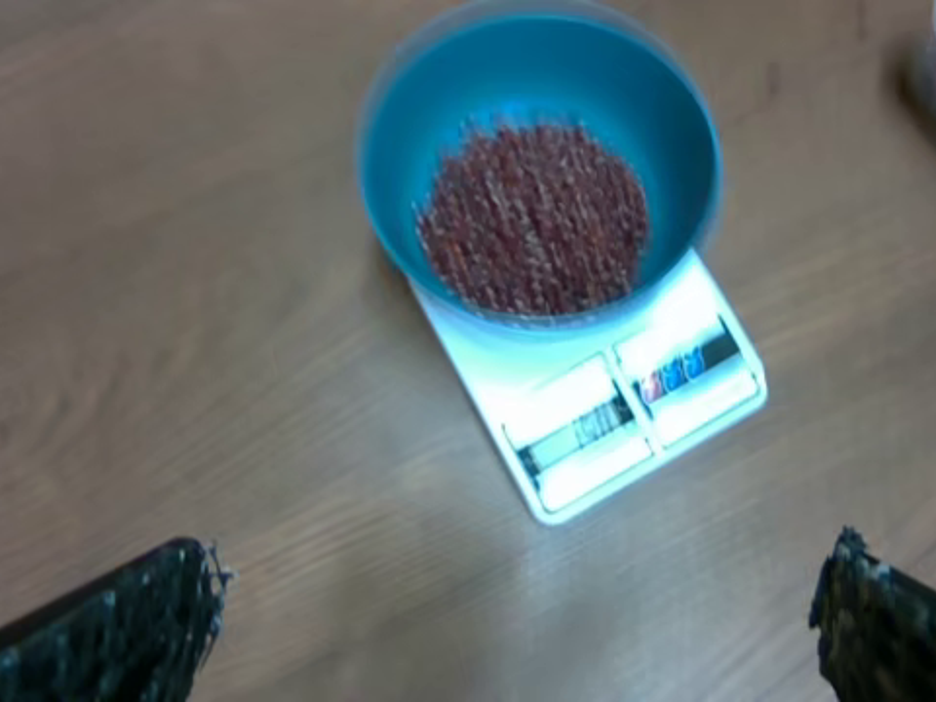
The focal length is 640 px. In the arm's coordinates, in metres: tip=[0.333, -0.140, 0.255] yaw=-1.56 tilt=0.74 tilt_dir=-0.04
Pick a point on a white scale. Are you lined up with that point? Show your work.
White scale: at (601, 398)
Going straight down, the gripper lands at: (500, 547)
Error right in the image ≈ 0.054 m
Error up in the image ≈ 0.078 m
Image right, in the arm's axes = (cos(yaw), sin(yaw)) = (cos(-1.56), sin(-1.56)) = (0.011, -1.000)
Image up, in the arm's axes = (-sin(yaw), cos(yaw)) = (1.000, 0.011)
Move = error right * image right + error up * image up = 0.054 * (0.011, -1.000) + 0.078 * (1.000, 0.011) = (0.079, -0.053) m
New position = tip + move = (0.333, -0.140) + (0.079, -0.053) = (0.412, -0.193) m
Length of the move = sqrt(0.079^2 + (-0.053)^2) = 0.095 m
Lined up (within 0.02 m)? 0.095 >= 0.02, so no
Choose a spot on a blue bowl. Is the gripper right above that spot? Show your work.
Blue bowl: at (527, 61)
Going straight down, the gripper lands at: (500, 547)
Error right in the image ≈ 0.010 m
Error up in the image ≈ 0.246 m
Image right, in the arm's axes = (cos(yaw), sin(yaw)) = (cos(-1.56), sin(-1.56)) = (0.011, -1.000)
Image up, in the arm's axes = (-sin(yaw), cos(yaw)) = (1.000, 0.011)
Move = error right * image right + error up * image up = 0.010 * (0.011, -1.000) + 0.246 * (1.000, 0.011) = (0.246, -0.007) m
New position = tip + move = (0.333, -0.140) + (0.246, -0.007) = (0.579, -0.147) m
Length of the move = sqrt(0.246^2 + (-0.007)^2) = 0.246 m
Lined up (within 0.02 m)? 0.246 >= 0.02, so no
